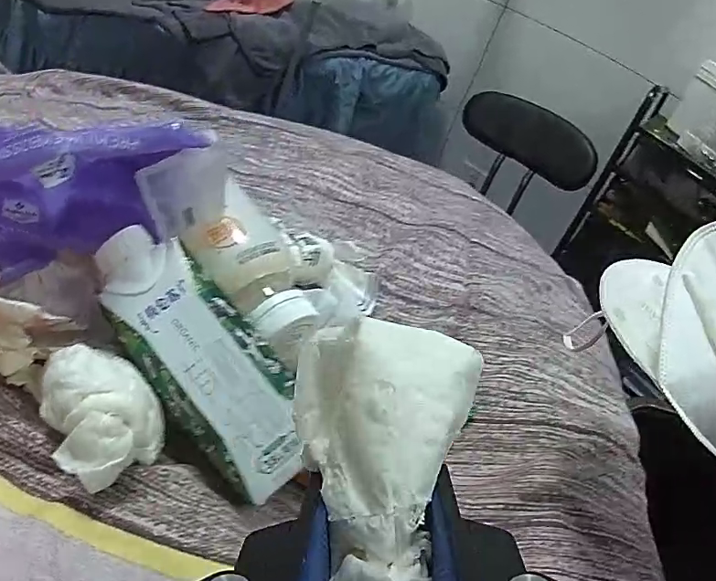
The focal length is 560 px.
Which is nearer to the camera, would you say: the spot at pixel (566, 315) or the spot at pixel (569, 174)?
The spot at pixel (566, 315).
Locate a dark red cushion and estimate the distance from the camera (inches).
Not in the image.
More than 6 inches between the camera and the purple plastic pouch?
Yes.
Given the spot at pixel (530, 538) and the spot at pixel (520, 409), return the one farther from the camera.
The spot at pixel (520, 409).
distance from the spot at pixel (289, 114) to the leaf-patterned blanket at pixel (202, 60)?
No leaf-patterned blanket in view.
